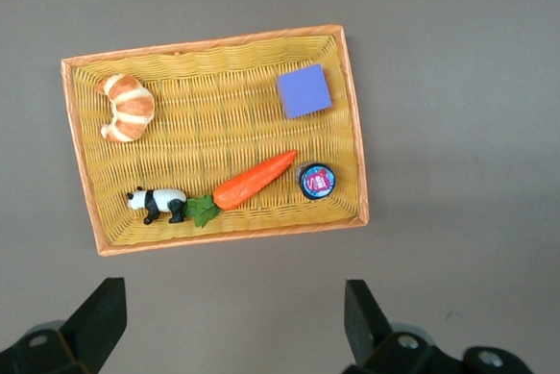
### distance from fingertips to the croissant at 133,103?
42.2 centimeters.

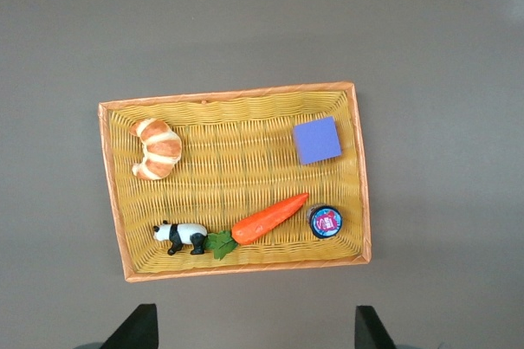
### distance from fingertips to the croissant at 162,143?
42.3 centimeters.

